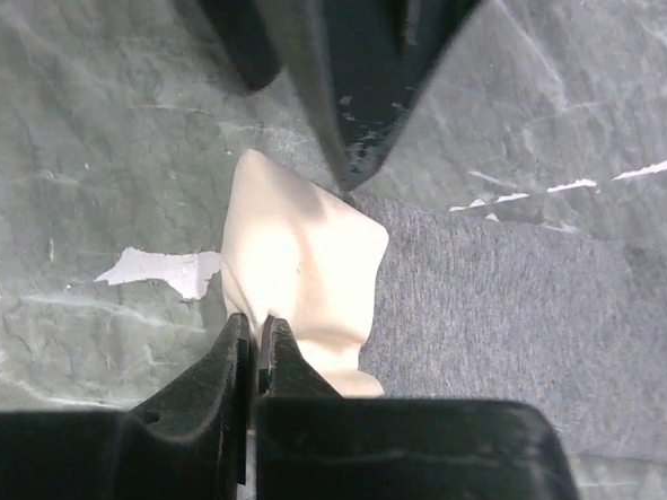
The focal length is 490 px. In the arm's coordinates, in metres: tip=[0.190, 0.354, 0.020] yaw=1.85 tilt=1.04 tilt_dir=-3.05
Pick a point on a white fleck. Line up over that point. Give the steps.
White fleck: at (184, 270)
Where the gripper would land: (252, 330)
Gap right in the picture ≈ -0.024 m
Gap up in the picture ≈ 0.019 m
Picture right, in the arm's axes = (cos(yaw), sin(yaw)) = (cos(1.85), sin(1.85)) = (-0.276, 0.961)
Picture up, in the arm's axes = (-sin(yaw), cos(yaw)) = (-0.961, -0.276)
Move = gap right × picture right + gap up × picture up = -0.024 × (-0.276, 0.961) + 0.019 × (-0.961, -0.276) = (-0.012, -0.028) m
New position = tip + move = (0.190, 0.354) + (-0.012, -0.028) = (0.178, 0.326) m
Length of the move = √((-0.012)² + (-0.028)²) = 0.030 m
Lined up before moving (within 0.02 m)? 0.030 ≥ 0.02, so no
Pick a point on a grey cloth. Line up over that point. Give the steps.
Grey cloth: at (534, 315)
Where the gripper would land: (252, 330)
Gap right in the picture ≈ 0.119 m
Gap up in the picture ≈ 0.008 m
Picture right, in the arm's axes = (cos(yaw), sin(yaw)) = (cos(1.85), sin(1.85)) = (-0.276, 0.961)
Picture up, in the arm's axes = (-sin(yaw), cos(yaw)) = (-0.961, -0.276)
Move = gap right × picture right + gap up × picture up = 0.119 × (-0.276, 0.961) + 0.008 × (-0.961, -0.276) = (-0.041, 0.112) m
New position = tip + move = (0.190, 0.354) + (-0.041, 0.112) = (0.149, 0.466) m
Length of the move = √((-0.041)² + 0.112²) = 0.119 m
Lined up before moving (within 0.02 m)? 0.119 ≥ 0.02, so no
